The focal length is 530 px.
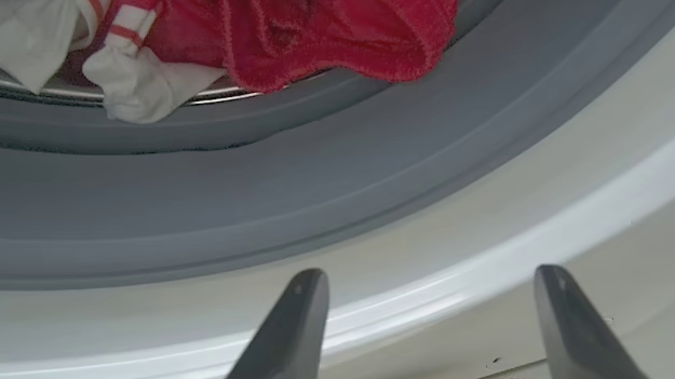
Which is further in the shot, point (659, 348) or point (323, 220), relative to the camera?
point (659, 348)

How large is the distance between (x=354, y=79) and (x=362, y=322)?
0.380ft

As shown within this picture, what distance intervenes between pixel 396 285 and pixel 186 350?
9.7 centimetres

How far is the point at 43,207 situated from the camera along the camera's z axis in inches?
6.99

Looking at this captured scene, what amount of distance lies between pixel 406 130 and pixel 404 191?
0.022m

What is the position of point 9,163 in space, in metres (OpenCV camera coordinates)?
(-0.103, -0.008, 0.184)

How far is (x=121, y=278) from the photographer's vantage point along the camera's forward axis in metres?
0.188

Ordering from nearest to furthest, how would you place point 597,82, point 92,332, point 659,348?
point 597,82
point 92,332
point 659,348

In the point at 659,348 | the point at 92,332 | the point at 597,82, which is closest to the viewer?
the point at 597,82

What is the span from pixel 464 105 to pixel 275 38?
3.16 inches

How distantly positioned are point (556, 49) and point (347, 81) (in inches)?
3.34

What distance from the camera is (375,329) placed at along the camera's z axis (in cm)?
25.5

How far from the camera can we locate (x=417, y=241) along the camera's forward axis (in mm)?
225

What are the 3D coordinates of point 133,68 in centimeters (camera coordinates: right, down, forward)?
(-7.2, -4.3, 20.2)

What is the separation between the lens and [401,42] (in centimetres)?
19.6

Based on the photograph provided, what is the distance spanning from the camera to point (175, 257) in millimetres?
189

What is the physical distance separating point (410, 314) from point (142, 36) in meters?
0.165

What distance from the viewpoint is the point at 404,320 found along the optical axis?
0.833 feet

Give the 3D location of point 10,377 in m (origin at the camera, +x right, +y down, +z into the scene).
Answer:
(-0.125, 0.073, 0.222)

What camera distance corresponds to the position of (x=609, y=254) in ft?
0.747

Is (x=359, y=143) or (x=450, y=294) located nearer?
(x=359, y=143)

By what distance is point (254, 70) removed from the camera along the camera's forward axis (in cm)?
21.3

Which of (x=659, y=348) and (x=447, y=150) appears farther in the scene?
(x=659, y=348)
